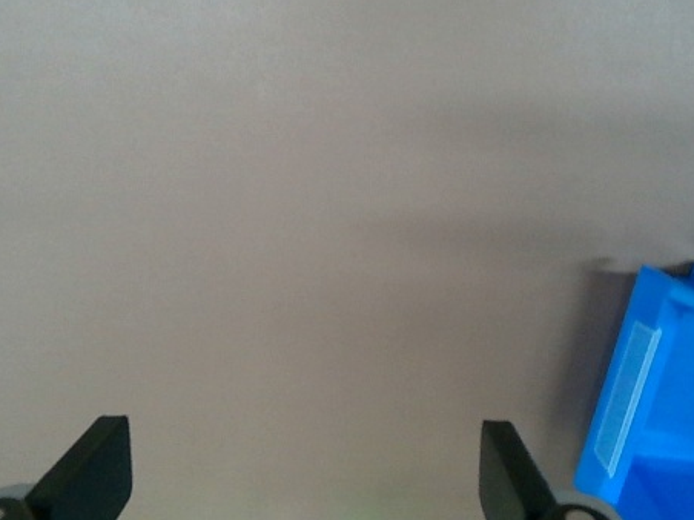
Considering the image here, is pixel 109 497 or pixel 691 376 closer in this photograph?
pixel 109 497

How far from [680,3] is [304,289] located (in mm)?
423

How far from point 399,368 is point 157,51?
14.99 inches

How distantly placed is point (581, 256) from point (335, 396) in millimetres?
282

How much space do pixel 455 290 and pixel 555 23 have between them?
259 mm

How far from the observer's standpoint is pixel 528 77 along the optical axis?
0.523 metres

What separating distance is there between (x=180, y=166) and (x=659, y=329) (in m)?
0.458

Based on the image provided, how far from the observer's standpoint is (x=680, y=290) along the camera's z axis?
19.95 inches

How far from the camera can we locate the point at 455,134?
1.763ft

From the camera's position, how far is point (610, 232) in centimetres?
56.3

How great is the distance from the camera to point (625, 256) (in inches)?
22.43

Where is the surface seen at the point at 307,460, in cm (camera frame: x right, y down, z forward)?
(-4.2, 21.6, 64.9)

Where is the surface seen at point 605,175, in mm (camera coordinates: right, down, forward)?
(239, -78, 547)

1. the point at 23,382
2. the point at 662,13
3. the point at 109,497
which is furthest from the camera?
the point at 23,382

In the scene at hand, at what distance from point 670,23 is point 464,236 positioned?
0.259 meters

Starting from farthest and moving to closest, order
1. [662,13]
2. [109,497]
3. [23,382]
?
[23,382], [662,13], [109,497]

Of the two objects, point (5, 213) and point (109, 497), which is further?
point (5, 213)

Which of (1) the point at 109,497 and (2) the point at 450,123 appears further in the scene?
(2) the point at 450,123

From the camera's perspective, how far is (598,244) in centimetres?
56.7

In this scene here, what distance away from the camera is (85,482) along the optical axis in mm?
127

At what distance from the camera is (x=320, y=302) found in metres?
0.589

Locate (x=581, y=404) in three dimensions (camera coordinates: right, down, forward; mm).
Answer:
(242, 149, 621)

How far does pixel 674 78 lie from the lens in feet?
1.715
